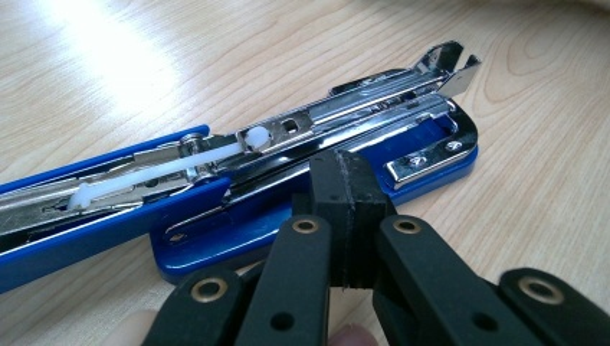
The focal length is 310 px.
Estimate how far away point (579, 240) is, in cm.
11.9
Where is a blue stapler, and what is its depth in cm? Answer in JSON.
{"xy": [197, 188], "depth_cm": 9.0}
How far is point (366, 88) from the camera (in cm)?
12.0
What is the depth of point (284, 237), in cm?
6.7
